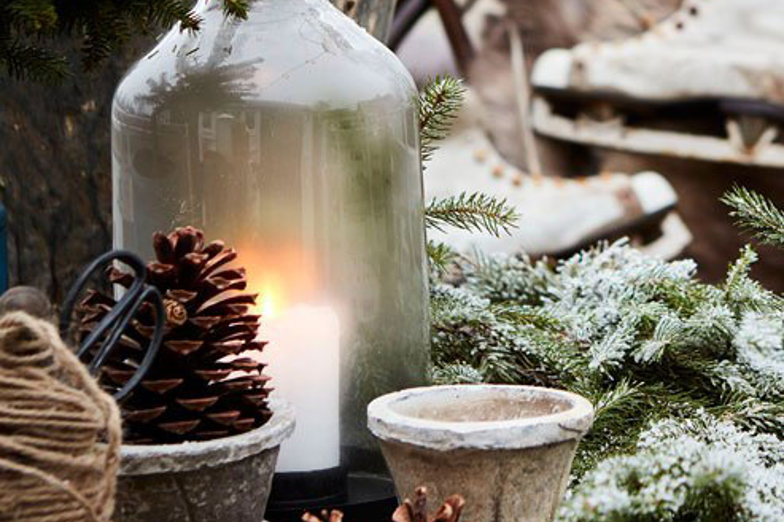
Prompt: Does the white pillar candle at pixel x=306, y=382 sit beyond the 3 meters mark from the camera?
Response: no

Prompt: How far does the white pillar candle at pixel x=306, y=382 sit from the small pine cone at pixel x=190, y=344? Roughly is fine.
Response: around 0.1 meters

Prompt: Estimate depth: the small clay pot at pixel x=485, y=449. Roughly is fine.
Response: around 1.2 meters

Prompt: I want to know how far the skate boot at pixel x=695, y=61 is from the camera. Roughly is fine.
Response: around 2.3 meters

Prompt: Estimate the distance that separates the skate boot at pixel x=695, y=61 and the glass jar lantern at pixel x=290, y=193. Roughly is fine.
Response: around 1.0 meters

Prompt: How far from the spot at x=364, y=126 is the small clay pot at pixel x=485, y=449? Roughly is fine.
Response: around 0.2 meters

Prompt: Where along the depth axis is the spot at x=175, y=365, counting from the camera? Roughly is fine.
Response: around 1.2 meters

